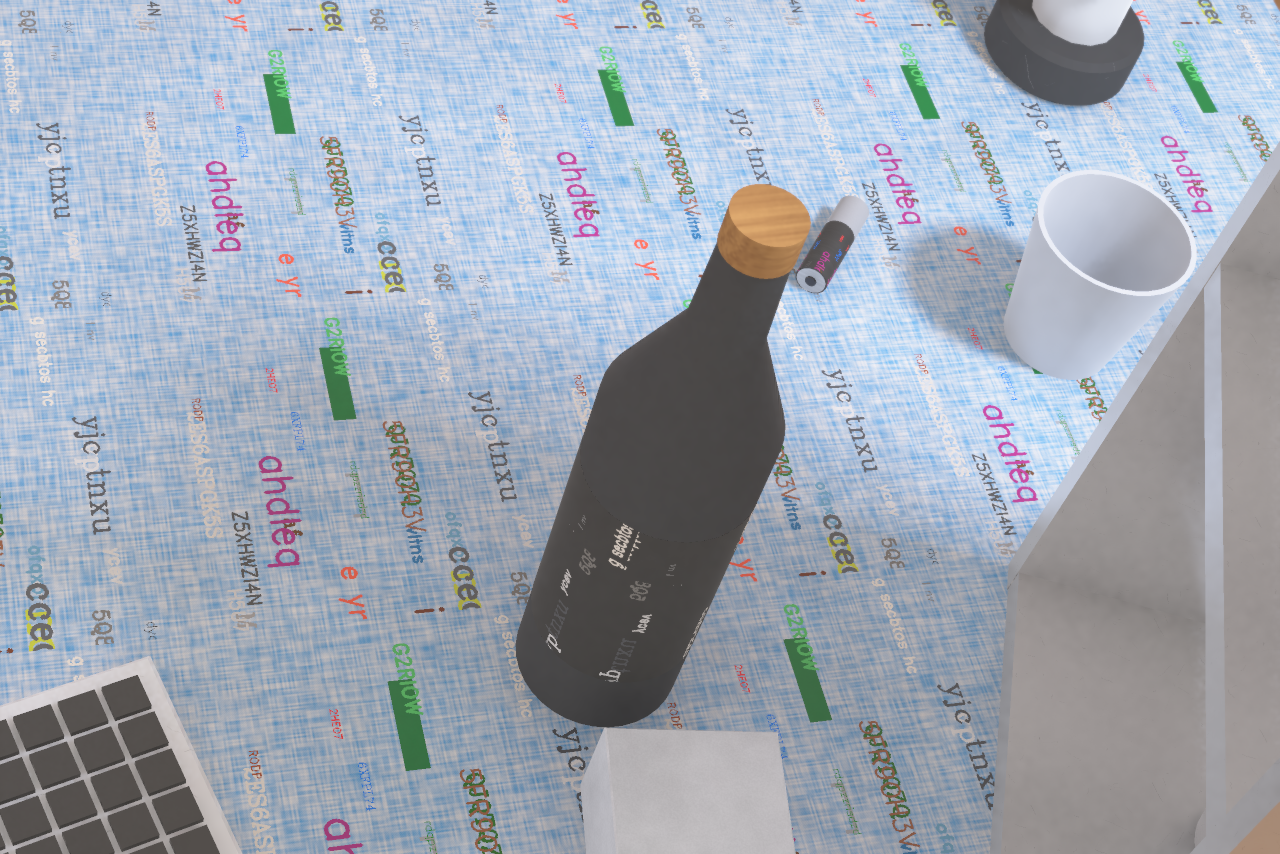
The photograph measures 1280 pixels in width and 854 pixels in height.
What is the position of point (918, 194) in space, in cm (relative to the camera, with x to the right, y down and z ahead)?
(15.9, -13.3, 122.7)

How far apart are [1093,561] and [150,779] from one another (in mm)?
455

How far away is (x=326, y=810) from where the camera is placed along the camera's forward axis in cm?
91.5

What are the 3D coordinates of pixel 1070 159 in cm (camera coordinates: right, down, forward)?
(25.5, -15.8, 127.4)

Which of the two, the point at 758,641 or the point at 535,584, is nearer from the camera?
the point at 535,584

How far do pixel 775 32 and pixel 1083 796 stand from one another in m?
0.52

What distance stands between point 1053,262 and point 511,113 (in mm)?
311

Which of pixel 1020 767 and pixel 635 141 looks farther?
pixel 635 141

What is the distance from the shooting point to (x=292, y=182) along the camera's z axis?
1.13 m

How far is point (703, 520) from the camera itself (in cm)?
84.4

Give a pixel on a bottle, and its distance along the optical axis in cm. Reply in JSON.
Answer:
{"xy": [664, 481], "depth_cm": 82.5}

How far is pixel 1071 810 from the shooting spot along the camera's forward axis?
3.214ft

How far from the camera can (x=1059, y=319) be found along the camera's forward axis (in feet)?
3.69

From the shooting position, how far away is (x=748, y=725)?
0.99m

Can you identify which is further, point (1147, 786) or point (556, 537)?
point (1147, 786)

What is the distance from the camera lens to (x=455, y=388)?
3.505 ft

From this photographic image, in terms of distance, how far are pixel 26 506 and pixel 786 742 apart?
14.23 inches

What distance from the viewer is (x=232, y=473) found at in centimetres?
100.8

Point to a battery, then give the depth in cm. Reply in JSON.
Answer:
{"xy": [832, 244], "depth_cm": 116.1}
